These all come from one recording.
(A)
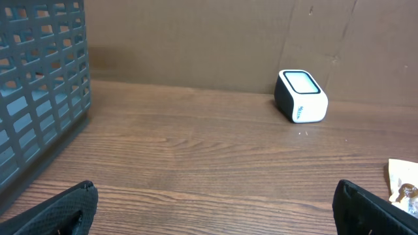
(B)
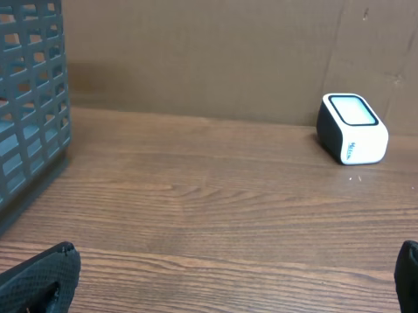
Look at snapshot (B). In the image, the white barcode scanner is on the right.
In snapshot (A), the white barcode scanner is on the right.
